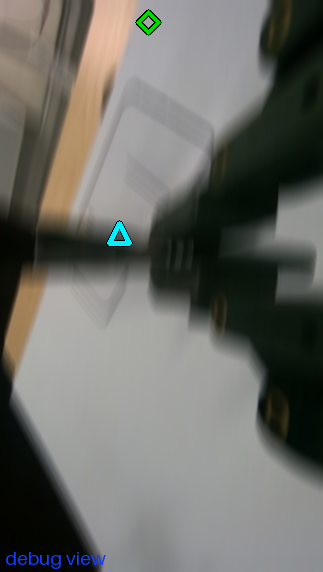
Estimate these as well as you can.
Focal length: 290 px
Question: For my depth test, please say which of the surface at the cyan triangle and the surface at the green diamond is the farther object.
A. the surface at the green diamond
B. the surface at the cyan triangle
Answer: A

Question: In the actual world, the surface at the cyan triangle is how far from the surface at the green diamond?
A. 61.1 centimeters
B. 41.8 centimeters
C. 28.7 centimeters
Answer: C

